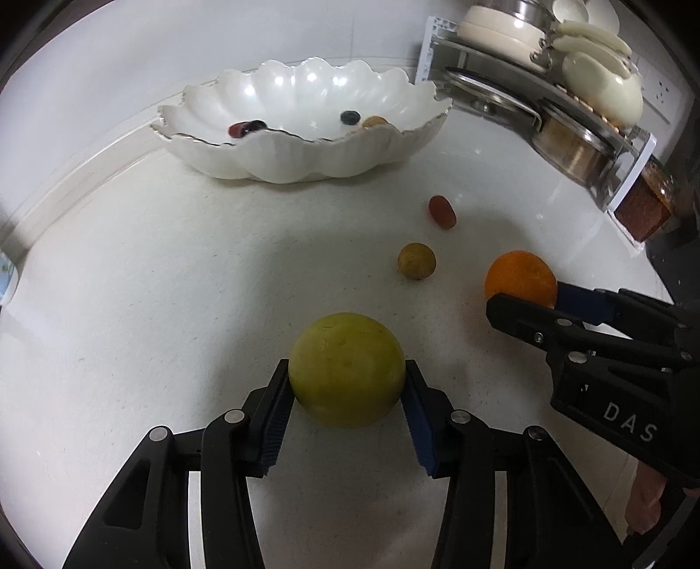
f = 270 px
Relative to the camera, what is the 3D location of the blueberry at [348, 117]? Give three values in cm along the axes x right, y up, z backward. Answer: (0.2, 19.8, -24.9)
